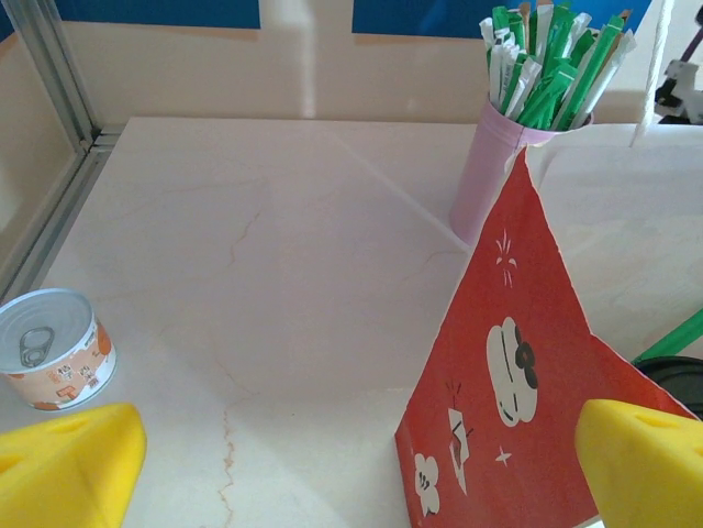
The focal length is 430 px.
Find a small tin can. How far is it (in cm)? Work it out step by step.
Position in the image: (57, 351)
Edge pixels: (58, 289), (58, 409)
Size in the image = 409 - 289 = 120 px
Physical size ≈ 9.2 cm
Distance = focal length · physical size / size in the image = 430 · 9.2 / 120 = 33.0 cm
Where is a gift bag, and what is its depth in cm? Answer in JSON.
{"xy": [601, 248], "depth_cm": 21.2}
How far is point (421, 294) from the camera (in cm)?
44.4
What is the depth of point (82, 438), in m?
0.076
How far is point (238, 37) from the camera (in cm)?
58.4
